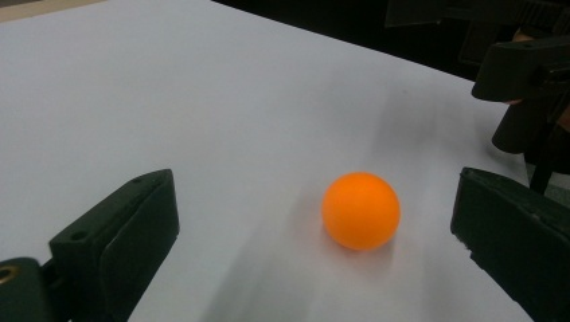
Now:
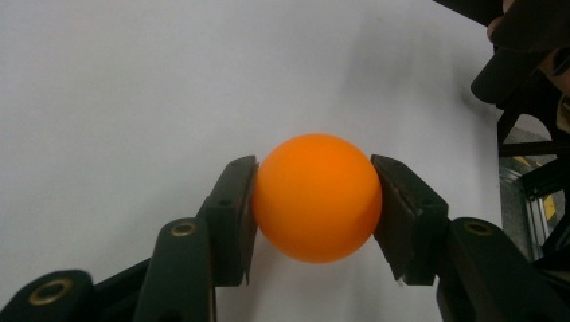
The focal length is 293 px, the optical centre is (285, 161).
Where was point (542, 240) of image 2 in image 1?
out of view
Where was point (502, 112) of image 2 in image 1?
[533, 167]
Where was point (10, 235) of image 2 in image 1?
hidden
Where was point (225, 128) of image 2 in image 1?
[280, 174]
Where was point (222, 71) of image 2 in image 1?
[277, 134]
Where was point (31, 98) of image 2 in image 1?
[148, 153]
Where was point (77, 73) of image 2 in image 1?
[177, 136]
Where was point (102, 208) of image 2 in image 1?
[192, 227]
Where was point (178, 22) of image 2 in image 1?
[245, 101]
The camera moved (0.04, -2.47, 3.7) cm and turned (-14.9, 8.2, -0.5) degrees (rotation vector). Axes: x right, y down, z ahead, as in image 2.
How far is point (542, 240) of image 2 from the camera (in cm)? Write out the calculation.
In image 1: out of view, so can't triangulate
Estimated depth ≈ 106.5 cm
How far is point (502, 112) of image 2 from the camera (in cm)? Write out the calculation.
In image 1: (533, 167)
Lens distortion: small
Without the rotation = (533, 167) rotated by (14.9, -8.2, 0.5) degrees = (474, 95)
Disparity in x = 474 − 502 = -28 px
Pixels from centre = 474 − 285 = 189 px
Depth = (focal length × move right − pixels from centre × move ahead) ÷ disparity = (293 × 0.04 − 189 × 3.7) ÷ (-28) = (11.72 − 699.3) ÷ (-28) = -687.58 ÷ (-28) = 24.6 cm
